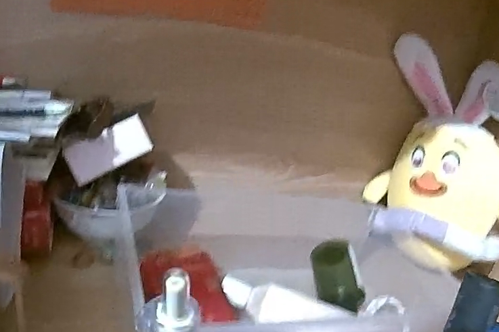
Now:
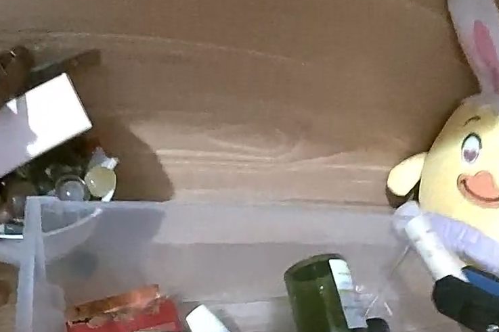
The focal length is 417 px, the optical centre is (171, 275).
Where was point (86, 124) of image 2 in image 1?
[150, 147]
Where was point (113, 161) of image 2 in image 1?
[164, 174]
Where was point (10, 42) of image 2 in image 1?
[95, 94]
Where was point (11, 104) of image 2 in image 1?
[104, 131]
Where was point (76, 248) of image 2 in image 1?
[145, 226]
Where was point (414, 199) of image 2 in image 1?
[384, 203]
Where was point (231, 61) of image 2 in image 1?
[239, 109]
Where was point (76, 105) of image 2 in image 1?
[144, 135]
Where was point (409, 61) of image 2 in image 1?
[369, 99]
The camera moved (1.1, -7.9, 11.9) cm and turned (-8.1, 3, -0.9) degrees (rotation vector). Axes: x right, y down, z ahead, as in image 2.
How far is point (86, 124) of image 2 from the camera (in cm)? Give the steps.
Match in image 1: (150, 147)
Lens distortion: too large to triangulate
Estimated depth ≈ 20.7 cm
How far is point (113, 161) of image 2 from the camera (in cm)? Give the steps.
Match in image 1: (164, 174)
Lens distortion: small
Without the rotation = (164, 174) rotated by (8.1, -3, 0.9) degrees = (143, 108)
Shift in y = 108 − 161 = -53 px
Pixels from centre = 108 − 275 = -167 px
Depth = (focal length × move down − pixels from centre × move ahead) / shift = (417 × (-7.9) − (-167) × 11.9) / (-53) = (-3294.3 − (-1987.3)) / (-53) = -1307 / (-53) = 24.7 cm
